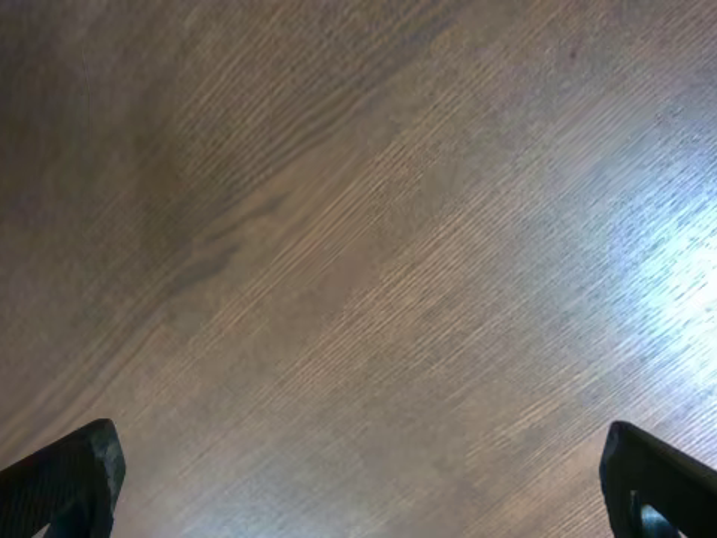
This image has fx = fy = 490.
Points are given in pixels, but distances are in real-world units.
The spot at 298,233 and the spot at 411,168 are 7 cm apart.
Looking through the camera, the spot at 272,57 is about 25 cm away.
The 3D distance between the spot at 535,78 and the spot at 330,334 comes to 17 cm.
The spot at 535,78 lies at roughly 24 cm from the camera.
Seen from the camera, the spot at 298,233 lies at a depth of 27 cm.
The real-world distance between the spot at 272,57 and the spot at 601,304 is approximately 22 cm.
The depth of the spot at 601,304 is 26 cm.
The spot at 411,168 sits 25 cm from the camera.
